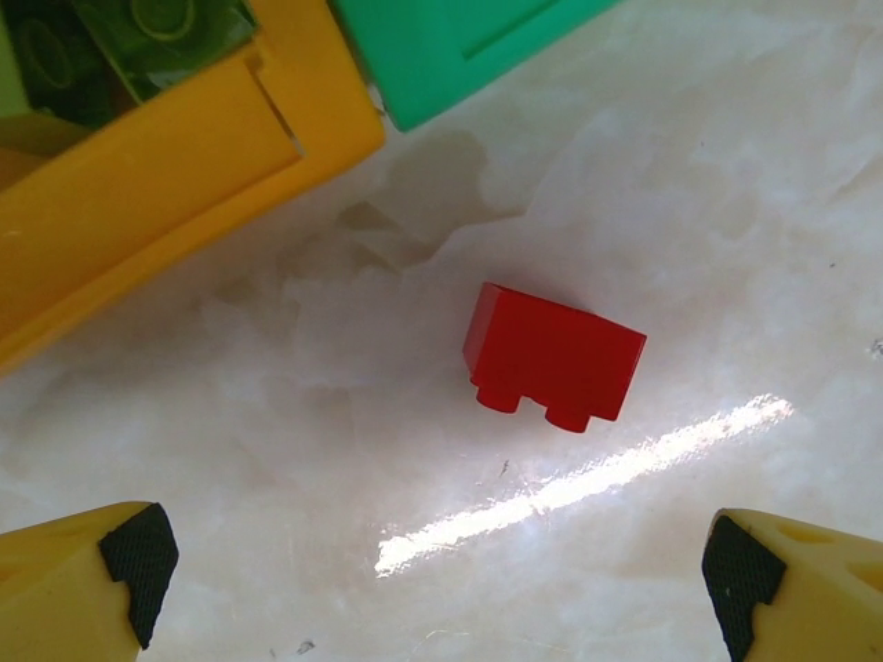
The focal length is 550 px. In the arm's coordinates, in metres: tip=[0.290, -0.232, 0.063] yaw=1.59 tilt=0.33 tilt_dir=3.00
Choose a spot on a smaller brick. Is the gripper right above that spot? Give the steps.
Smaller brick: at (552, 352)
Spot straight below the gripper: (425, 440)
Gap right in the picture ~ 0.025 m
Gap up in the picture ~ 0.029 m
Picture right, in the arm's axes = (cos(yaw), sin(yaw)) = (cos(1.59), sin(1.59)) = (-0.019, 1.000)
Picture up, in the arm's axes = (-sin(yaw), cos(yaw)) = (-1.000, -0.019)
Move = gap right * picture right + gap up * picture up = 0.025 * (-0.019, 1.000) + 0.029 * (-1.000, -0.019) = (-0.029, 0.024) m
Target = tip + move = (0.290, -0.232) + (-0.029, 0.024) = (0.261, -0.208) m
Distance to move = sqrt((-0.029)**2 + 0.024**2) = 0.038 m
Lined up (within 0.02 m)? 0.038 >= 0.02, so no
